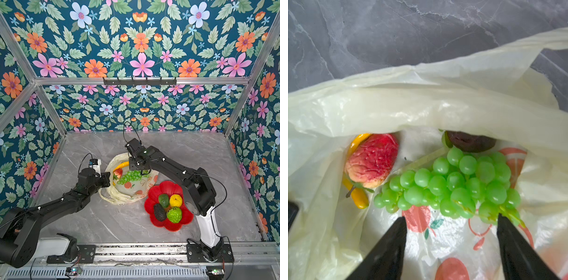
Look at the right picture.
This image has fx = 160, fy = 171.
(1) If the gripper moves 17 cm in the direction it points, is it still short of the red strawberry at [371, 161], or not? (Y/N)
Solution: N
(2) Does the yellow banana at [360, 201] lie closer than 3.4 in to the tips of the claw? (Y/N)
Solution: N
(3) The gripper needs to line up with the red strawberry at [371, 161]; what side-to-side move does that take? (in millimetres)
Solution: left by 91 mm
